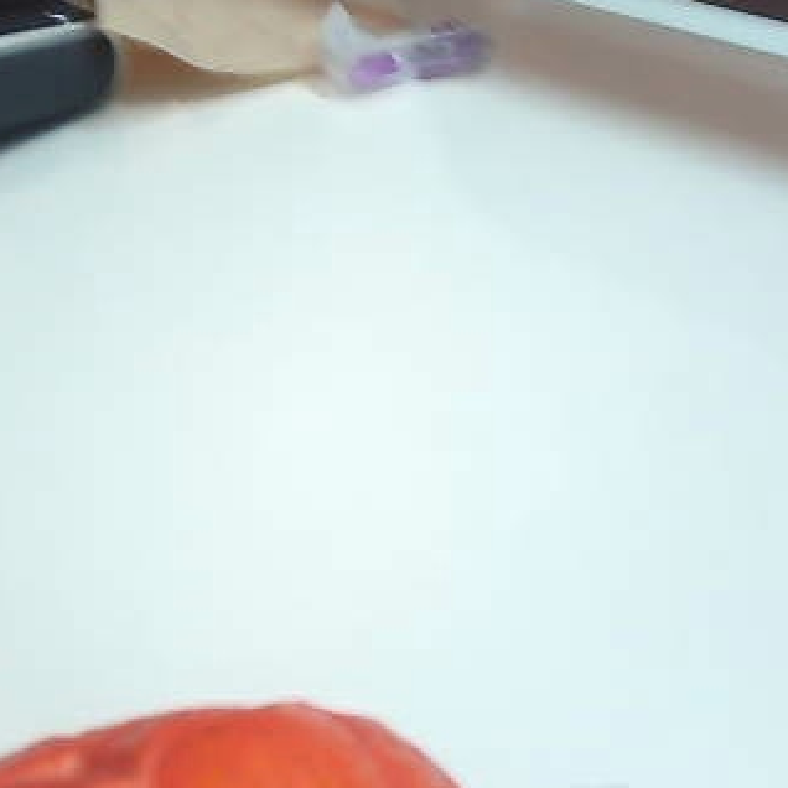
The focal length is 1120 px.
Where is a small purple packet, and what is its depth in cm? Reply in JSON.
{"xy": [405, 53], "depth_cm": 59.4}
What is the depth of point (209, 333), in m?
0.41
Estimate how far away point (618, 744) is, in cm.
25.3
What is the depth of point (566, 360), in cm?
37.8
